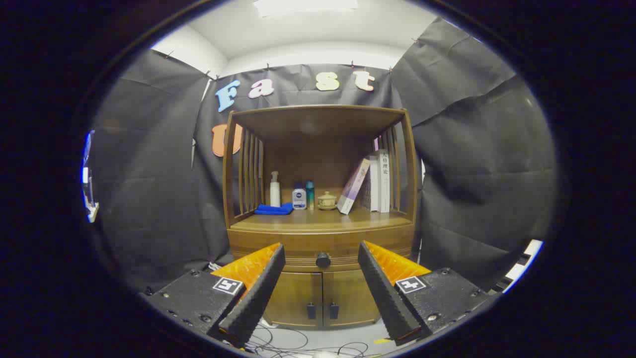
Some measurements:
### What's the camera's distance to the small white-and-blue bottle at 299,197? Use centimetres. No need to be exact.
That's 72 cm.

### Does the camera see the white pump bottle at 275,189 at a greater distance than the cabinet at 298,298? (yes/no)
yes

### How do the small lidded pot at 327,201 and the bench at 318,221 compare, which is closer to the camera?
The bench is nearer the lens.

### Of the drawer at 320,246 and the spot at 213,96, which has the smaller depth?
It looks like the drawer at 320,246 is nearer.

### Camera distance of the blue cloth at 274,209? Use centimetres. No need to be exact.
The blue cloth at 274,209 sits about 60 cm away.

